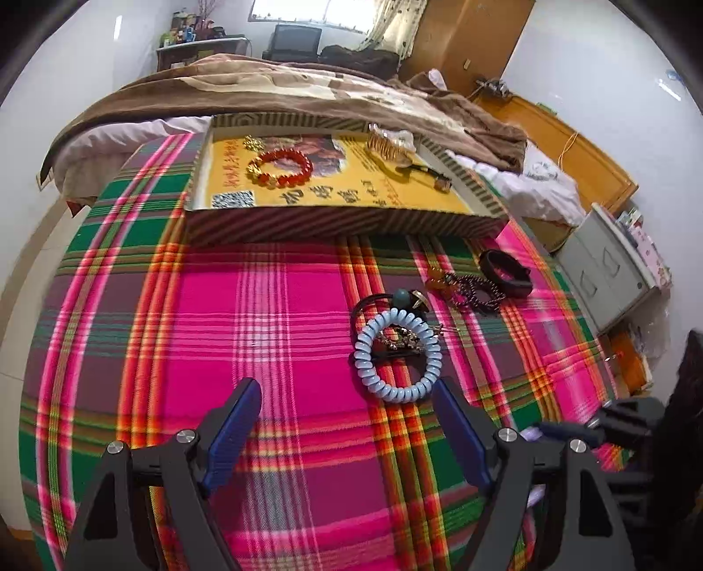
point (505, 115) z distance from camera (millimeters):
1313
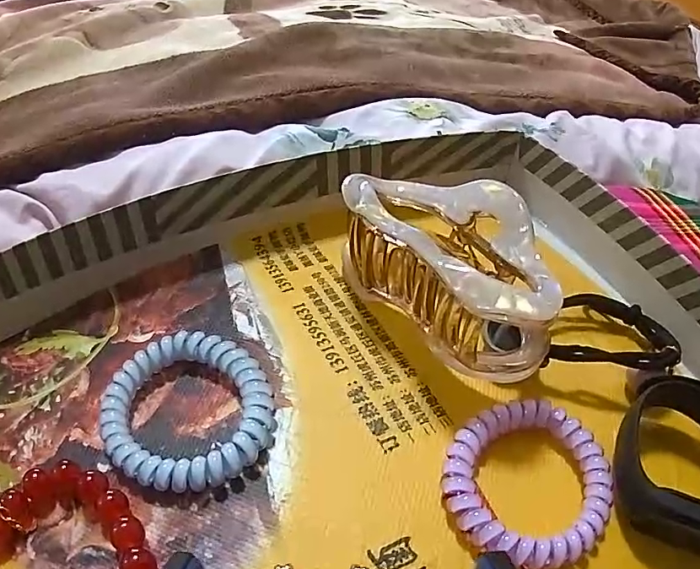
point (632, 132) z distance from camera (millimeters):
547
